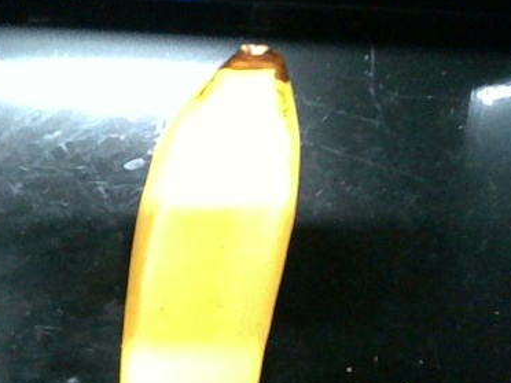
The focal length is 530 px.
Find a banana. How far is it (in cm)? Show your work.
Location: (205, 343)
Edge pixels: (124, 318), (272, 317)
Apparent size = √((272 − 124)² + (318 − 317)²) = 148 px
Physical size ≈ 3.4 cm
Depth = focal length × physical size / apparent size = 530 × 3.4 / 148 = 12.2 cm
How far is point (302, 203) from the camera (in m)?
0.148
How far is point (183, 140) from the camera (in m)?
0.116
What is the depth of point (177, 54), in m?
0.140
